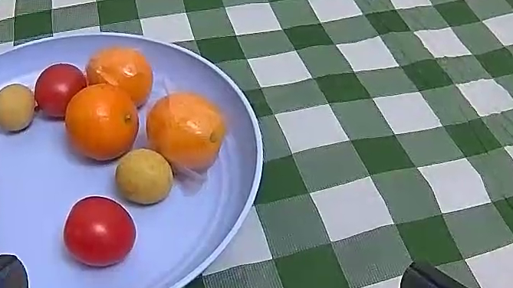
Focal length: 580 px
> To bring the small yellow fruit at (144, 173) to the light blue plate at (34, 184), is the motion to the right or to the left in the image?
left
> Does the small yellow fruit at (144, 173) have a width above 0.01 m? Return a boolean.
true
